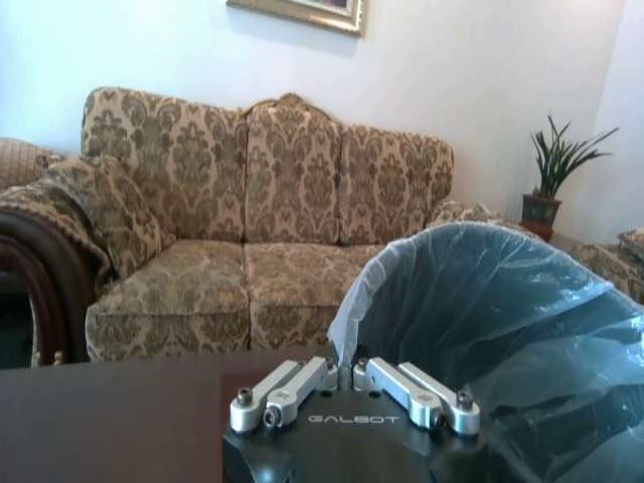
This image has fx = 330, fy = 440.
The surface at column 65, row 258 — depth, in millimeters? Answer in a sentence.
The surface at column 65, row 258 sits 1056 millimeters from the camera.
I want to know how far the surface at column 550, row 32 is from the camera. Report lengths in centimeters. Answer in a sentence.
From where the picture was taken, the surface at column 550, row 32 is about 244.2 centimeters away.
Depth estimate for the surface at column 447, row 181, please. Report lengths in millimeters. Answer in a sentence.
The surface at column 447, row 181 lies at roughly 2060 millimeters from the camera.
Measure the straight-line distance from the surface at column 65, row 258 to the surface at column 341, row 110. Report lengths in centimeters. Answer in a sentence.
The surface at column 65, row 258 and the surface at column 341, row 110 sit about 158.5 centimeters from each other.
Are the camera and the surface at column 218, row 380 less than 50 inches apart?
yes
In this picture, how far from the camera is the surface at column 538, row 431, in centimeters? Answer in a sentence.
The distance between the lens and the surface at column 538, row 431 is 27.2 centimeters.
